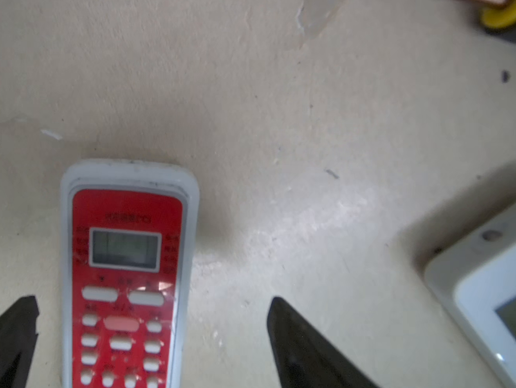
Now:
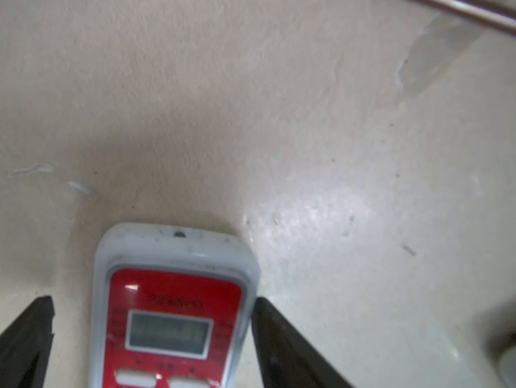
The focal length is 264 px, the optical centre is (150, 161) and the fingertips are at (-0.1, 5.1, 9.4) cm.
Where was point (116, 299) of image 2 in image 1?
[78, 219]
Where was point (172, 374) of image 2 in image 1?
[130, 288]
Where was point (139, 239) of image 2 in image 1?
[95, 164]
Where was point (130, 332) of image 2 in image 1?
[93, 250]
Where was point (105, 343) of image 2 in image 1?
[72, 261]
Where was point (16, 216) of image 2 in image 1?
out of view
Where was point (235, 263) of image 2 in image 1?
[175, 180]
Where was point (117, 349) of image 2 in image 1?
[82, 266]
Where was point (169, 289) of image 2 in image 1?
[122, 206]
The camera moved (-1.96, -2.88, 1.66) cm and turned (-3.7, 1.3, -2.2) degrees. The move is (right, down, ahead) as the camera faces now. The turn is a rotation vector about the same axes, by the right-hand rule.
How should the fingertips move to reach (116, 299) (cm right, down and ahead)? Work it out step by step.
Same point in image 1: (78, 219)
Lens distortion: small
Without the rotation = (78, 219) rotated by (3.7, -1.3, 2.2) degrees = (71, 199)
Disparity in y = 199 - 299 = -100 px
Pixels from centre = 199 - 161 = 38 px
Depth = (focal length * move down - pixels from centre * move ahead) / disparity = (264 * (-2.88) - 38 * 1.66) / (-100) = (-760.32 - 63.08) / (-100) = -823.4 / (-100) = 8.2 cm
Right of the camera ~ -1.0 cm
Down from the camera ~ 4.0 cm
Offset = (right, down, depth) - fingertips = (-1.0, 4.0, 8.2) - (-0.1, 5.1, 9.4) = (-0.9, -1.1, -1.2) cm
Between the fingers? maybe
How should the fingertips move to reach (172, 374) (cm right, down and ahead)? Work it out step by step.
Same point in image 1: (130, 288)
Lens distortion: small
Without the rotation = (130, 288) rotated by (3.7, -1.3, 2.2) degrees = (120, 267)
Disparity in y = 267 - 374 = -107 px
Pixels from centre = 267 - 161 = 106 px
Depth = (focal length * move down - pixels from centre * move ahead) / disparity = (264 * (-2.88) - 106 * 1.66) / (-107) = (-760.32 - 175.96) / (-107) = -936.28 / (-107) = 8.8 cm
Right of the camera ~ 0.7 cm
Down from the camera ~ 6.6 cm
Offset = (right, down, depth) - fingertips = (0.7, 6.6, 8.8) - (-0.1, 5.1, 9.4) = (0.8, 1.5, -0.6) cm
Between the fingers? maybe
